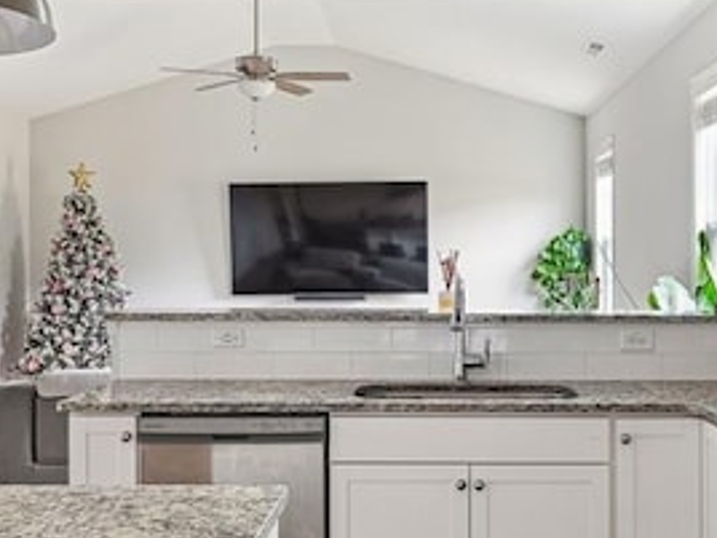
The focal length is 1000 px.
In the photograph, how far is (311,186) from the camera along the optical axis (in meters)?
9.01

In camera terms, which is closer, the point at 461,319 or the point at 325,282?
the point at 461,319

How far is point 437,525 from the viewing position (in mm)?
2977

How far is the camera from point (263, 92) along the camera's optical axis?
20.7 ft

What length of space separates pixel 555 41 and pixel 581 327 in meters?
3.62

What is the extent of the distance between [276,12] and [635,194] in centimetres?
313

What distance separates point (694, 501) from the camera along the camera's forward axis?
114 inches

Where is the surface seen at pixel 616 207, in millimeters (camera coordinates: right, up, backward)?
(1974, 470, -7490)

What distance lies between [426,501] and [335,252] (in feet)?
19.9

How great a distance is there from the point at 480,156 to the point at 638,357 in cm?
574

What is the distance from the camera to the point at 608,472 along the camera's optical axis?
293 cm

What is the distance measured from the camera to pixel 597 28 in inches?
234

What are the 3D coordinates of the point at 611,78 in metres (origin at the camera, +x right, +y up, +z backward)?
(1.85, 1.39, -7.18)

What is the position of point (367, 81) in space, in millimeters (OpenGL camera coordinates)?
(97, 1709, -9122)

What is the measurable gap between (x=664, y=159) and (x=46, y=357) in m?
5.21

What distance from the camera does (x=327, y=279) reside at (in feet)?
29.5

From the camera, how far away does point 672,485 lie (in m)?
2.91

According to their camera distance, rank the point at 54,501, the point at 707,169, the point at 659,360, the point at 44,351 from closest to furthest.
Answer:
1. the point at 54,501
2. the point at 659,360
3. the point at 707,169
4. the point at 44,351

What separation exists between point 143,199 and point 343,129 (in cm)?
194

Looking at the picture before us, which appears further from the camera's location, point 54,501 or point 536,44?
point 536,44

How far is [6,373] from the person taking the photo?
9036 mm

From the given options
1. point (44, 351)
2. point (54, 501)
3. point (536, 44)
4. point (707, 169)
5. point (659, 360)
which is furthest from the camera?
point (44, 351)

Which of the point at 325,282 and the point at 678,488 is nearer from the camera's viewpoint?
the point at 678,488
